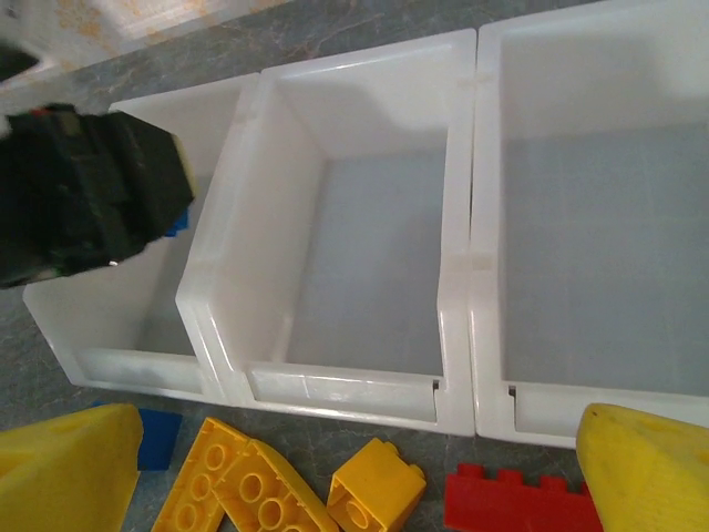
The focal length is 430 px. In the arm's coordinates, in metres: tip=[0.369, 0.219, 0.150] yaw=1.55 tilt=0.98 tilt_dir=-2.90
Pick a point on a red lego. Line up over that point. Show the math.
Red lego: at (515, 501)
Where the gripper would land: (462, 457)
Error right in the picture ≈ 0.023 m
Error up in the picture ≈ -0.017 m
Picture right, in the arm's axes = (cos(yaw), sin(yaw)) = (cos(1.55), sin(1.55)) = (0.021, 1.000)
Picture up, in the arm's axes = (-sin(yaw), cos(yaw)) = (-1.000, 0.021)
Move = error right × picture right + error up × picture up = 0.023 × (0.021, 1.000) + (-0.017) × (-1.000, 0.021) = (0.017, 0.023) m
New position = tip + move = (0.369, 0.219) + (0.017, 0.023) = (0.386, 0.242) m
Length of the move = √(0.017² + 0.023²) = 0.029 m
Lined up before the move (within 0.02 m)? 0.029 ≥ 0.02, so no
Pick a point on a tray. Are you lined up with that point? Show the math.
Tray: at (472, 266)
Where the gripper would land: (462, 457)
Error right in the picture ≈ 0.024 m
Error up in the picture ≈ 0.060 m
Picture right, in the arm's axes = (cos(yaw), sin(yaw)) = (cos(1.55), sin(1.55)) = (0.021, 1.000)
Picture up, in the arm's axes = (-sin(yaw), cos(yaw)) = (-1.000, 0.021)
Move = error right × picture right + error up × picture up = 0.024 × (0.021, 1.000) + 0.060 × (-1.000, 0.021) = (-0.059, 0.025) m
New position = tip + move = (0.369, 0.219) + (-0.059, 0.025) = (0.310, 0.244) m
Length of the move = √((-0.059)² + 0.025²) = 0.064 m
Lined up (within 0.02 m)? 0.064 ≥ 0.02, so no
